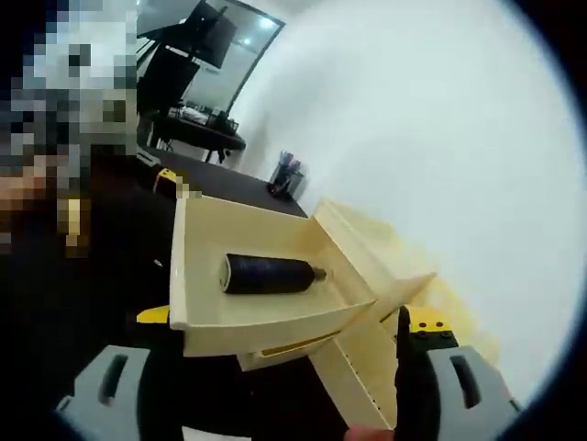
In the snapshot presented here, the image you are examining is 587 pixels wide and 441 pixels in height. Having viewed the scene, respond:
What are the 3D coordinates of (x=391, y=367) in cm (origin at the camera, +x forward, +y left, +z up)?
(16.4, -12.3, -17.9)

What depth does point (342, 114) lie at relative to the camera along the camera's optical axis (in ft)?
1.86

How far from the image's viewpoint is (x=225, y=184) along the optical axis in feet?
1.63

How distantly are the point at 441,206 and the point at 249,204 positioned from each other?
1.411ft

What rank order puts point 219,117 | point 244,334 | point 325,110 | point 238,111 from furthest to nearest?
point 238,111 > point 219,117 > point 325,110 > point 244,334

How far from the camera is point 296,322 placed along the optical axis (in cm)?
10.7

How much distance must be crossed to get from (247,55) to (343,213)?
2504 millimetres

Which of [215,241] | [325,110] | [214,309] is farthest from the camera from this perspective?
[325,110]

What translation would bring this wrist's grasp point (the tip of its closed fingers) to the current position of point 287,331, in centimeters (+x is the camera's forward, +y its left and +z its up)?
(-1.6, 1.3, -1.6)

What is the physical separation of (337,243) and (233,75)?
246.2 centimetres

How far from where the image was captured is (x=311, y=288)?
20.7 cm

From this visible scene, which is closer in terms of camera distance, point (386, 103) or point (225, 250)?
point (225, 250)

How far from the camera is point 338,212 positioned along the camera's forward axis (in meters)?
0.22

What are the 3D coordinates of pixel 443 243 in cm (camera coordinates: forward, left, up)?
(28.0, -28.4, -4.2)

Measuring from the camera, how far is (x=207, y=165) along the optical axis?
548 millimetres

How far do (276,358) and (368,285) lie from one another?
0.355 feet

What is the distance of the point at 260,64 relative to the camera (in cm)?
159.4

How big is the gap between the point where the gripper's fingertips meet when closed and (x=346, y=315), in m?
0.04

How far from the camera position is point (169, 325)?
0.07 meters

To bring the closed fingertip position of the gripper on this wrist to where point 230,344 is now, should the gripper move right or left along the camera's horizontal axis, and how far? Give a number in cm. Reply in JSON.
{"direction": "left", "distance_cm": 4.6}

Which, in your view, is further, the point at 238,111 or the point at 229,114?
the point at 229,114

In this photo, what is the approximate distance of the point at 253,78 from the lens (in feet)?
5.30

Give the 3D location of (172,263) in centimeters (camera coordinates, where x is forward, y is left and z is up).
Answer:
(9.2, 6.5, -2.4)

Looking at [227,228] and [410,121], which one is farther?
[410,121]

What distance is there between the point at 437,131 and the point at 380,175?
7.26 inches

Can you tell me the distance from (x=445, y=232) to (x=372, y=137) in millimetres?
314

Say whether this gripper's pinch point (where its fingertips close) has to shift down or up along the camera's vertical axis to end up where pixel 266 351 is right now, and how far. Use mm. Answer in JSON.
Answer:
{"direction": "down", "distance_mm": 47}
